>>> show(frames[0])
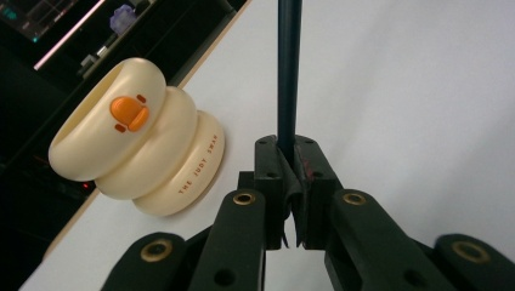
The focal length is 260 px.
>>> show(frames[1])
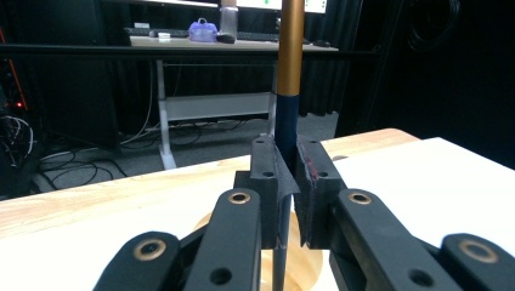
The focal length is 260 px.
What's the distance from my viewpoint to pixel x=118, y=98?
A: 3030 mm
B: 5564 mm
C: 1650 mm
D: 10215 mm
C
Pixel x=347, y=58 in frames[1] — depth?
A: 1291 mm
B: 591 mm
A
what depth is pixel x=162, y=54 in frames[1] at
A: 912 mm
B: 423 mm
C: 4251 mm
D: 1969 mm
A
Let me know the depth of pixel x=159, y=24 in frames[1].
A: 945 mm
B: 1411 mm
B
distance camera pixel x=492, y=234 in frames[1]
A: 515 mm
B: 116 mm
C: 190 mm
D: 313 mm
D
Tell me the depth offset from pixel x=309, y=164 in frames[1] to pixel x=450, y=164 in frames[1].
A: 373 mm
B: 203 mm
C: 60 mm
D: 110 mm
A
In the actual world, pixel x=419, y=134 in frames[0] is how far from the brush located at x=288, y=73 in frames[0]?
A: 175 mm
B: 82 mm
B
